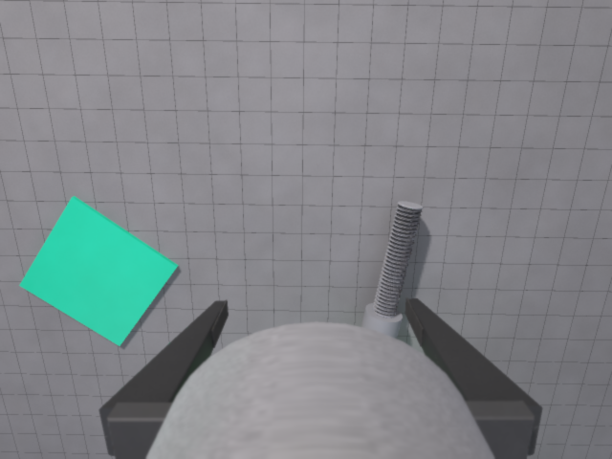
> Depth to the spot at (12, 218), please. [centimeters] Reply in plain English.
25.2 cm, roughly.
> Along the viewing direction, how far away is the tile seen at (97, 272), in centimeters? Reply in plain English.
The tile seen at (97, 272) sits about 26.0 cm away.
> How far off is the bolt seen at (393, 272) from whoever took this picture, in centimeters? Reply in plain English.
About 24.2 cm.
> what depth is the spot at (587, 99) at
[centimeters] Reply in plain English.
The camera is 22.6 cm from the spot at (587, 99).
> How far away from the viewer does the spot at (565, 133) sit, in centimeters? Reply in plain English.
23.2 cm or so.
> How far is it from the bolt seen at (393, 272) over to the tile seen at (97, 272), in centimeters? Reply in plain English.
It's about 19.8 cm.
